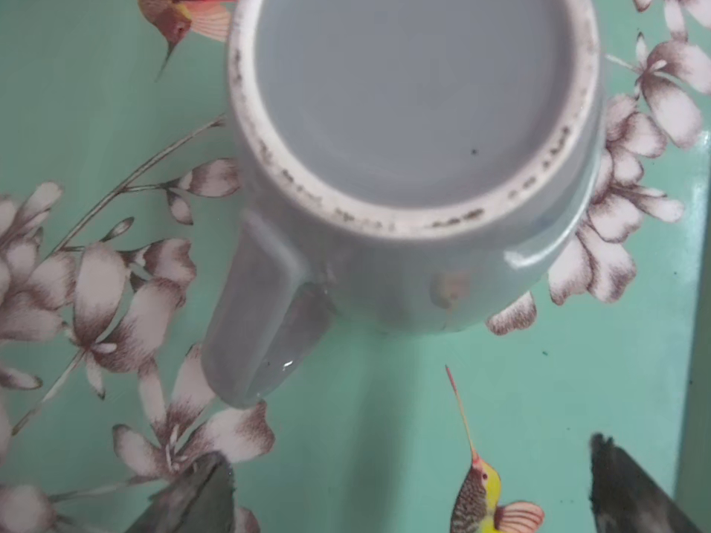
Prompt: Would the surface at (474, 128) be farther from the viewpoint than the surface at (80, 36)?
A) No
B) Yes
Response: A

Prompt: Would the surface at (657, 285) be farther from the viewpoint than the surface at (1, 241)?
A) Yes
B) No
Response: B

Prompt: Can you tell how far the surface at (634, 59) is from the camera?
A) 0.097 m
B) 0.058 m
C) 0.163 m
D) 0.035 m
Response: C

